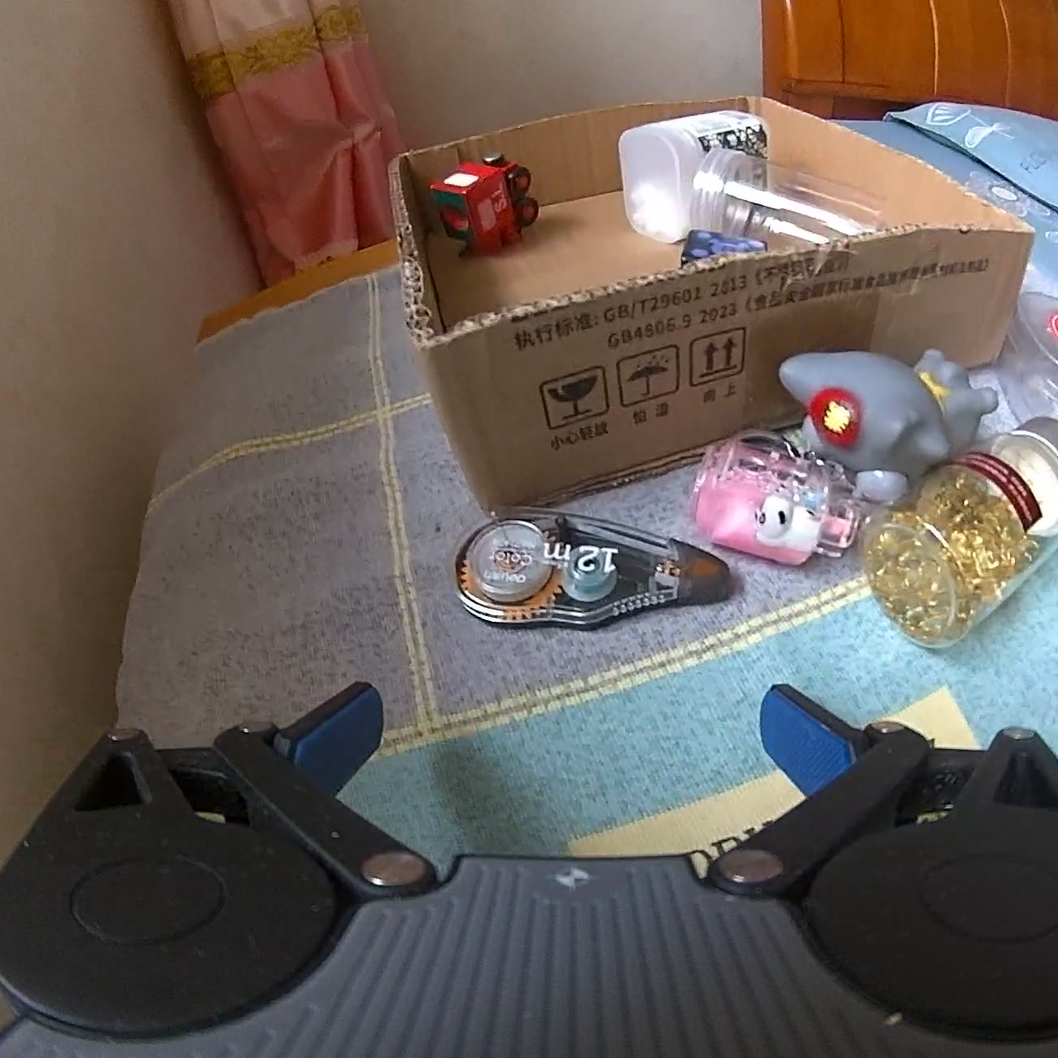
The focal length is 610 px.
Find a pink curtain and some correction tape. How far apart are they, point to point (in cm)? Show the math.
Pink curtain: pixel (295, 139), depth ≈ 55.5 cm
Correction tape: pixel (579, 574), depth ≈ 18.2 cm
Gap across the image ≈ 60.4 cm
Depth gap = 55.5 - 18.2 = 37.3 cm
Distance = √(gap across the image² + depth gap²) = √(60.4² + 37.3²) = 71.0 cm
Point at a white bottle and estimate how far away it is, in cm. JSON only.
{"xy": [661, 176], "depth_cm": 26.6}
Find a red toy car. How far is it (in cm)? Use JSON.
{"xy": [482, 200], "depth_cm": 27.3}
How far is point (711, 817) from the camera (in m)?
0.15
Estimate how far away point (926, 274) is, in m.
0.18
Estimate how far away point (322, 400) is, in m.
0.27
